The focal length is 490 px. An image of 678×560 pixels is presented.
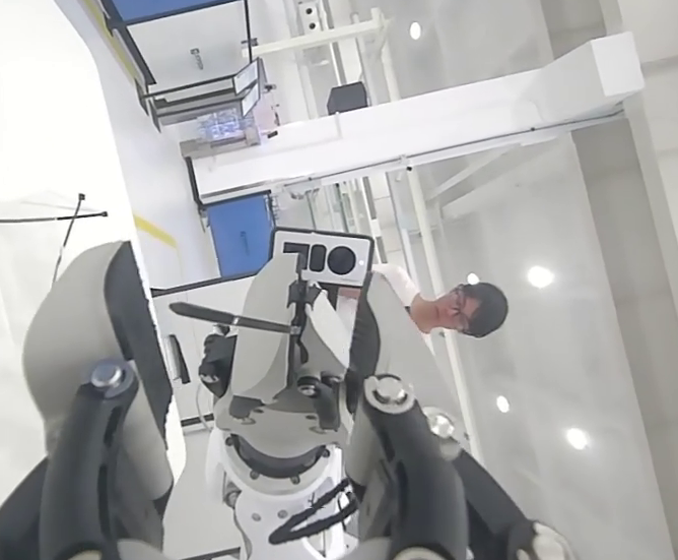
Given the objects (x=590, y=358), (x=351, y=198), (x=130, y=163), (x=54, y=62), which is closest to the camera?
(x=54, y=62)

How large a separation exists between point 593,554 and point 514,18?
444.9 centimetres

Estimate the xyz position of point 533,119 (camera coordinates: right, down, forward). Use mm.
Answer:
(1330, -1125, 3518)

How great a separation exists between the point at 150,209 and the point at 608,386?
11.932 feet

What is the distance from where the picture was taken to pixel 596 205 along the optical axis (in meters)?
3.804

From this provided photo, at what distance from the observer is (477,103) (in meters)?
3.519

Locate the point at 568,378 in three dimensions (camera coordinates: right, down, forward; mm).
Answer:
(1867, 814, 4255)

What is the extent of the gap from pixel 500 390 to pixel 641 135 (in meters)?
2.713

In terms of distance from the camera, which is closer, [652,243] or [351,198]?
[652,243]

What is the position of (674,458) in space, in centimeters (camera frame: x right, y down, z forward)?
(231.0, 124.5, 367.3)

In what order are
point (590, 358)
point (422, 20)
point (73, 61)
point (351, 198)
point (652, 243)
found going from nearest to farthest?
point (73, 61) < point (652, 243) < point (590, 358) < point (422, 20) < point (351, 198)

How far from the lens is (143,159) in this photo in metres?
2.745

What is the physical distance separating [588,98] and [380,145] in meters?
1.297

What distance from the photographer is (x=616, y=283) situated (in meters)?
3.787

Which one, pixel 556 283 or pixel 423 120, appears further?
pixel 556 283

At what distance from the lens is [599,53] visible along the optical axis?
2.979 m

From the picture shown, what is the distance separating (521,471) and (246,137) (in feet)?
13.556

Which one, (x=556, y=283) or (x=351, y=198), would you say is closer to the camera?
(x=556, y=283)

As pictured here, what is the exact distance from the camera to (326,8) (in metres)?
5.000

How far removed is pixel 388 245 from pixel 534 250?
1.623 m

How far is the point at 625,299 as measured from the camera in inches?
147.75

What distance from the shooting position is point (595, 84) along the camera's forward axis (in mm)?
3051

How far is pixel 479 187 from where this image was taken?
15.367ft
